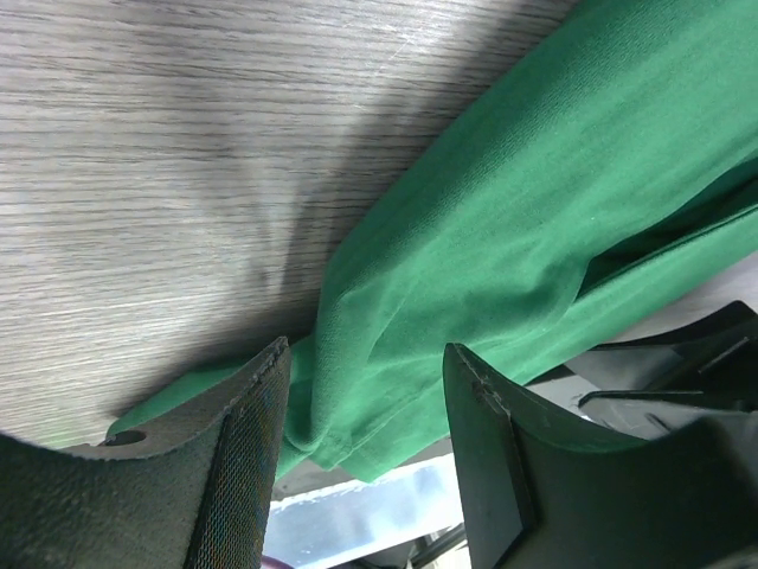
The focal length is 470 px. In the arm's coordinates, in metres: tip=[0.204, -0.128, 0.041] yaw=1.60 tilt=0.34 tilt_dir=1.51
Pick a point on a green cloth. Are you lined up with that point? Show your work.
Green cloth: pixel (590, 190)
Going straight down, the gripper lands at: (365, 332)
Offset right in the picture ≈ 0.088 m
Offset up in the picture ≈ 0.023 m
Picture right, in the arm's axes = (cos(yaw), sin(yaw)) = (cos(1.60), sin(1.60)) = (-0.029, 1.000)
Picture up, in the arm's axes = (-sin(yaw), cos(yaw)) = (-1.000, -0.029)
Move = offset right × picture right + offset up × picture up = 0.088 × (-0.029, 1.000) + 0.023 × (-1.000, -0.029) = (-0.026, 0.087) m
Goal = tip + move = (0.204, -0.128) + (-0.026, 0.087) = (0.178, -0.041) m
Distance to move = √((-0.026)² + 0.087²) = 0.091 m
Lined up (within 0.02 m)? 0.091 ≥ 0.02, so no
